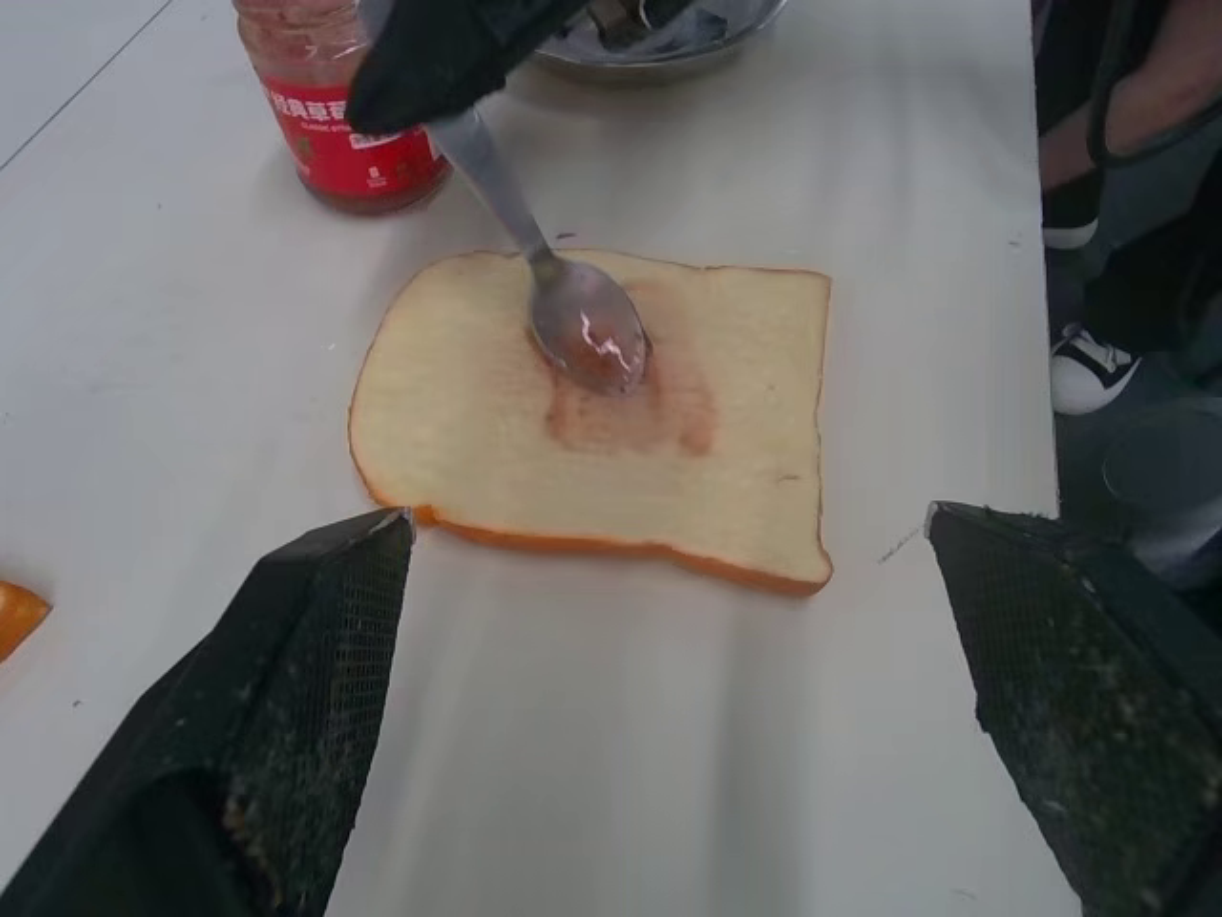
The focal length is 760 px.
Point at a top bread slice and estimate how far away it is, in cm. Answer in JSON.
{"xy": [694, 469], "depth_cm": 21.8}
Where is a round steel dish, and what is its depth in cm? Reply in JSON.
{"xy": [711, 33], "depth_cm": 32.3}
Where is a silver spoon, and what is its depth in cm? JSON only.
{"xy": [587, 329], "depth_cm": 22.5}
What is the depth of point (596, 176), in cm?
29.8
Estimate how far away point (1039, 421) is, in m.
0.237
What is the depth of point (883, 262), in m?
0.273
